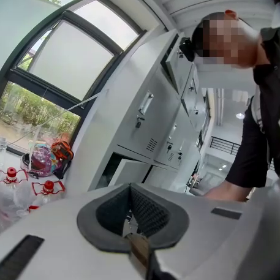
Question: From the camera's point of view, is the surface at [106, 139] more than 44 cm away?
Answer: No

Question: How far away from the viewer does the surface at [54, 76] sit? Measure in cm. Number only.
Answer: 56.9

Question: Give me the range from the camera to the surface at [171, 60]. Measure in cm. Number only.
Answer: 37.1

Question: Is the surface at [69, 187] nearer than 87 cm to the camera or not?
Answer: Yes

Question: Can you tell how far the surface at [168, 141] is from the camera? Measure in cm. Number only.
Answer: 59.6

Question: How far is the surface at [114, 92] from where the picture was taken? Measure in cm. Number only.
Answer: 51.5

